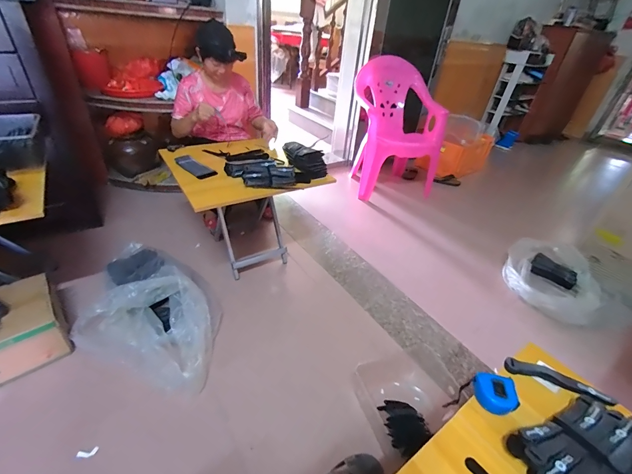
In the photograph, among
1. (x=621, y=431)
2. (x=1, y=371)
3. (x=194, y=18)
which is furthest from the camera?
(x=194, y=18)

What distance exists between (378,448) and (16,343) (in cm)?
115.9

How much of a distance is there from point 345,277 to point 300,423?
0.71 metres

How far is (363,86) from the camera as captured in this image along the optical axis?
2263 millimetres

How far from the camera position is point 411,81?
2256mm

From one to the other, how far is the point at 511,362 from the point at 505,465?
20.6cm

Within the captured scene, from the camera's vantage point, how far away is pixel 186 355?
1.10 meters

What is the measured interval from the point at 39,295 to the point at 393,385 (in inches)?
51.10

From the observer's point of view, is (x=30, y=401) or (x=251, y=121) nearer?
(x=30, y=401)

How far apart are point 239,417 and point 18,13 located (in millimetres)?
1727

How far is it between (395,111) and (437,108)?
0.32 m

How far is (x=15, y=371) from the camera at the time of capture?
0.99 meters

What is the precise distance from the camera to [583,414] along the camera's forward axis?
0.55m

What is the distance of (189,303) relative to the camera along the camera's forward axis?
1.13 metres

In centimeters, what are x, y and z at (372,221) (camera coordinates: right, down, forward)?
(40.6, -11.5, 222.4)

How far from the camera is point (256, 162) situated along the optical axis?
4.290 ft

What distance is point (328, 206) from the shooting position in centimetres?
242.3

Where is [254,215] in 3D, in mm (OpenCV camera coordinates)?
(-357, -125, 1784)

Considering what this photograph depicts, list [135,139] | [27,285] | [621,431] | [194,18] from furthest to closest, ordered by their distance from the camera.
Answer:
[135,139] → [194,18] → [27,285] → [621,431]

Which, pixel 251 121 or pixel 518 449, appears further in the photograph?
pixel 251 121

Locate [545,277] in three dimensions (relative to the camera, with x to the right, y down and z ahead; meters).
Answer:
(1.229, 0.219, 1.657)

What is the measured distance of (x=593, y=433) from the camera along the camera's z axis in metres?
0.51

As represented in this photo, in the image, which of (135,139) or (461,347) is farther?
(135,139)
